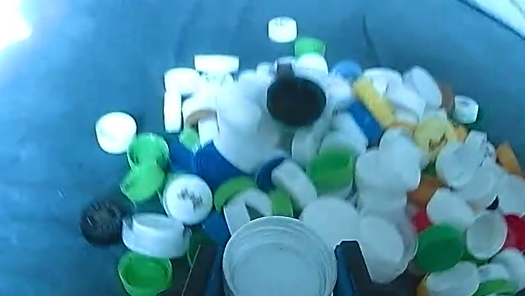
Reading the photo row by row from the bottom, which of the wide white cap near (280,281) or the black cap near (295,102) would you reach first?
the wide white cap
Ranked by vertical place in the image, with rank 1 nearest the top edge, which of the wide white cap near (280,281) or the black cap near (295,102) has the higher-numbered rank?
the wide white cap
